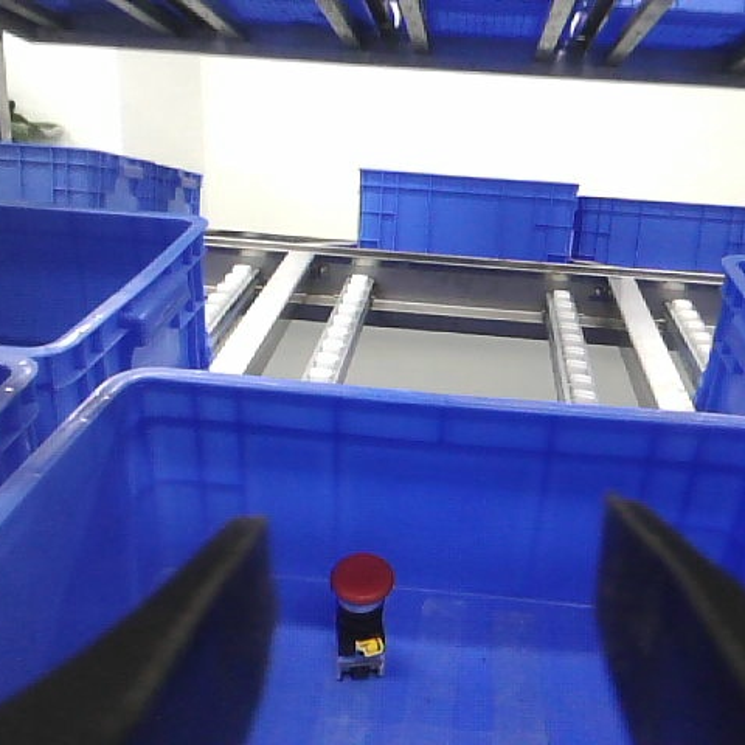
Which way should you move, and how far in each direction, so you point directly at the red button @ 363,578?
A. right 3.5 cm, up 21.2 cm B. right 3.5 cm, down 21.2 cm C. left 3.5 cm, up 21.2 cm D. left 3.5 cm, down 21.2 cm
D
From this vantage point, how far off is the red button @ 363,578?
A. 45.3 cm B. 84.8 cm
A
